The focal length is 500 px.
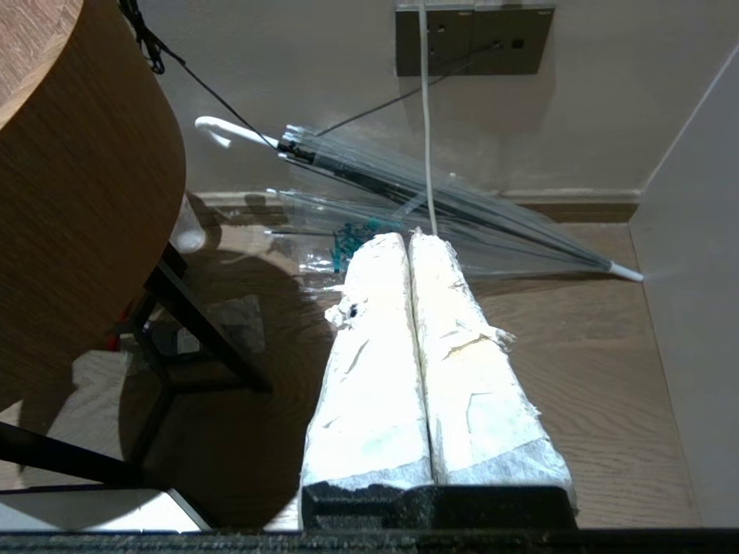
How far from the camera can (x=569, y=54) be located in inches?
23.74

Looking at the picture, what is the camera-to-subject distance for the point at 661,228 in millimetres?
758

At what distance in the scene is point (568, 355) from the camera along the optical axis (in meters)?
0.763

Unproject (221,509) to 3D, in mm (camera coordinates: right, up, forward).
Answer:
(-213, -334, 704)

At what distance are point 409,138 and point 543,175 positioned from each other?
24.0cm

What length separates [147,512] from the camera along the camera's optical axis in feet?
1.529

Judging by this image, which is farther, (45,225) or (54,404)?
(54,404)

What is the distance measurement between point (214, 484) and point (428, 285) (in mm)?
730

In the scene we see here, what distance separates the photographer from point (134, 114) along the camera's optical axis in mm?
322

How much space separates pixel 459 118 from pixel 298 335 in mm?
416

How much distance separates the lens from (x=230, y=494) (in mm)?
711

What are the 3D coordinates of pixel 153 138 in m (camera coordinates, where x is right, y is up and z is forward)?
(-0.153, 0.098, 0.348)

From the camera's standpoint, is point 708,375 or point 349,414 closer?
point 349,414

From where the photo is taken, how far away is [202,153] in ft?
2.503

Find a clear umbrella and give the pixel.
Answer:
(438, 200)

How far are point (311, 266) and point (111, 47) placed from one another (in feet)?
1.682

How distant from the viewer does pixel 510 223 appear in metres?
0.755
